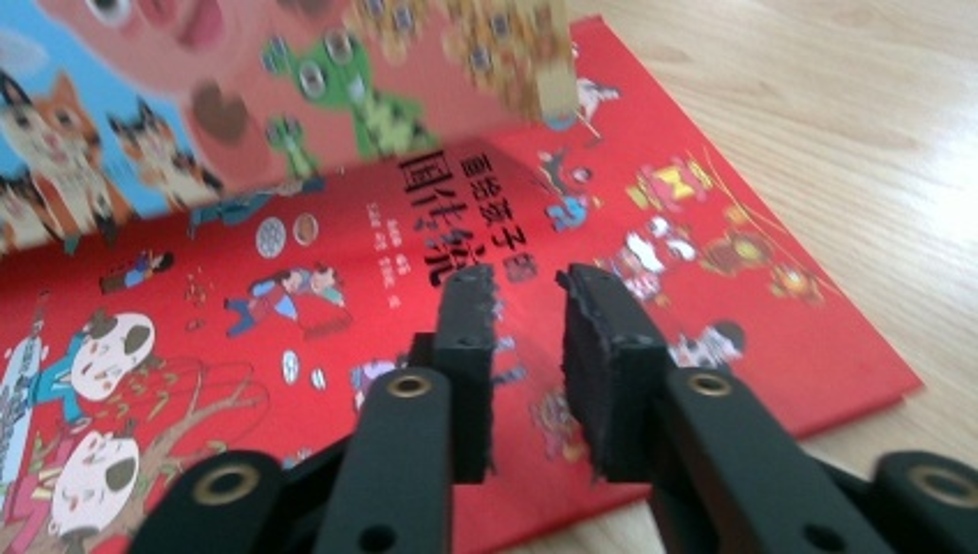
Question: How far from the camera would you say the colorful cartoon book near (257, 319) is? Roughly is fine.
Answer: Roughly 15 centimetres.

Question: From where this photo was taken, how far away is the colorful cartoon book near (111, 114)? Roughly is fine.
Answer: Roughly 13 centimetres.

